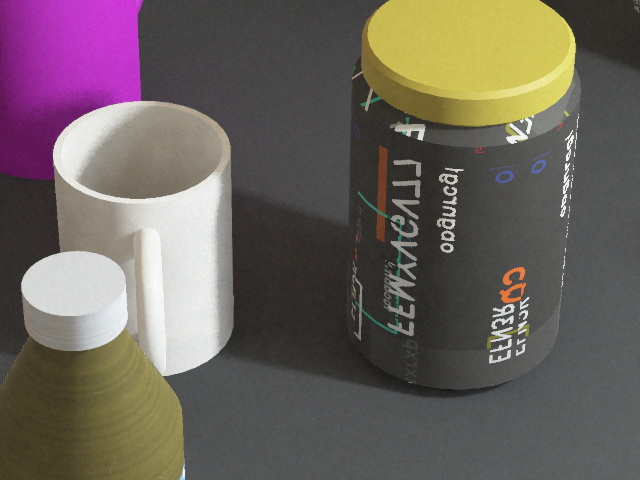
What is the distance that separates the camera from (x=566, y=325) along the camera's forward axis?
3.009 ft

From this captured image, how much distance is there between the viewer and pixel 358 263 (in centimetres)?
87.0

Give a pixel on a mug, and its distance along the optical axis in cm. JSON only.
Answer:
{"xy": [155, 233], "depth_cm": 84.3}

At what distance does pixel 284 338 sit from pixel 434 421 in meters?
0.08

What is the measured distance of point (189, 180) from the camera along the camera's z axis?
0.91m

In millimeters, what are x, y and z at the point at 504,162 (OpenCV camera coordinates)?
(66, -28, 813)

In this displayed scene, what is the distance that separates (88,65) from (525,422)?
0.25 meters

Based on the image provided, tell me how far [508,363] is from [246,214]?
15.5 centimetres

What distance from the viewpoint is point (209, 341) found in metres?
0.89

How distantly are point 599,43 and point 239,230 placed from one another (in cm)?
22.4

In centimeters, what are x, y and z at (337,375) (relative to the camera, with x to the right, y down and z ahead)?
(0.7, 5.3, 89.1)

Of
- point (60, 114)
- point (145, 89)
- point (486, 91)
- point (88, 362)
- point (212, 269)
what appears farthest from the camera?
point (145, 89)

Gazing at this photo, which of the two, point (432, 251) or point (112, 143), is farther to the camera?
point (112, 143)

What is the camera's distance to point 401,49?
82.0 cm

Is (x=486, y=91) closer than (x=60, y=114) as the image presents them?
Yes

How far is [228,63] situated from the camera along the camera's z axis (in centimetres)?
106.7

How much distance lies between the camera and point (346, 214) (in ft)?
3.20

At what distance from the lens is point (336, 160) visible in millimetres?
1006
